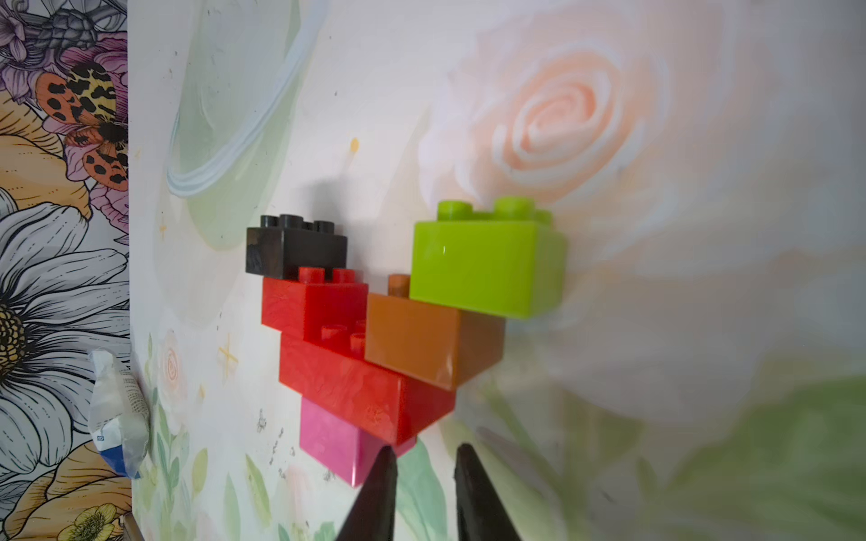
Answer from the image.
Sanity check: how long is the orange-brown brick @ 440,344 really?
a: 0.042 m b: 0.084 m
a: 0.042 m
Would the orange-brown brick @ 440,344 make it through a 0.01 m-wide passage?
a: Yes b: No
b: No
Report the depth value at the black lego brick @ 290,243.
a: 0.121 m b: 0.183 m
a: 0.121 m
